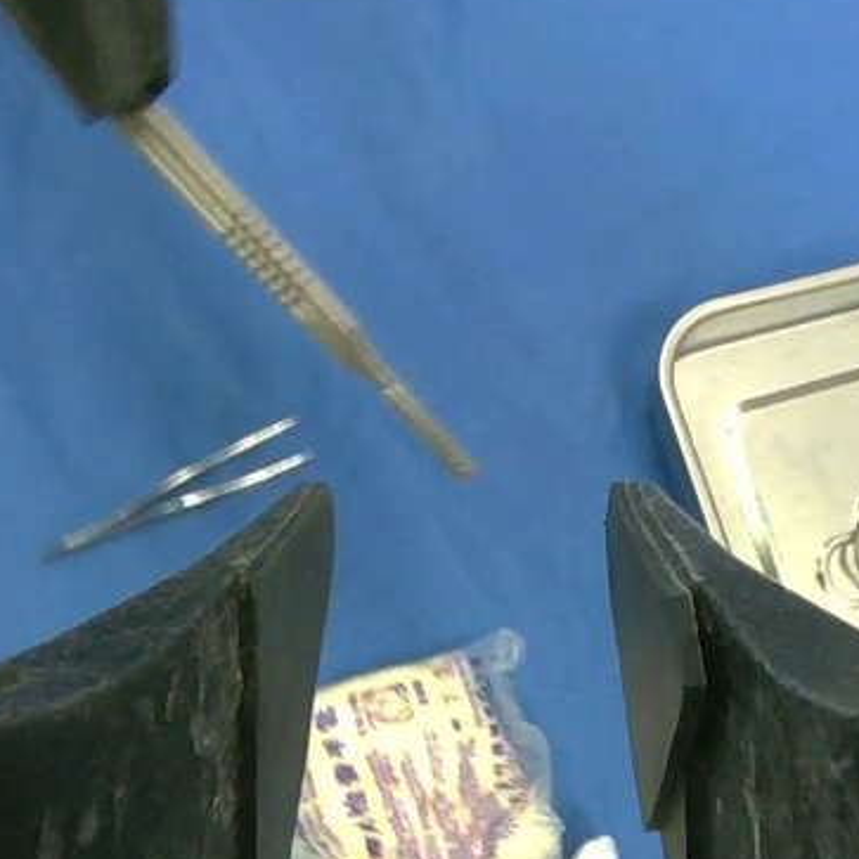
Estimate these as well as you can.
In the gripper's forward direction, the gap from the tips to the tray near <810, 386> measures 16cm.
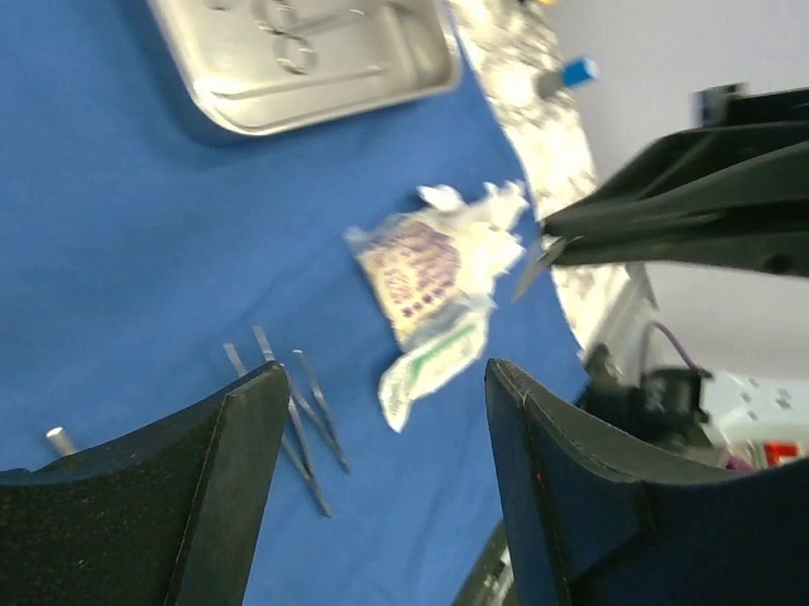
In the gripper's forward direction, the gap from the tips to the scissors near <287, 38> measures 28cm.
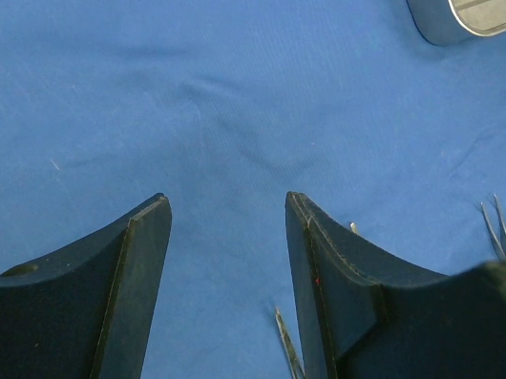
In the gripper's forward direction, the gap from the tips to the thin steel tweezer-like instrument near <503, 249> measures 6cm.
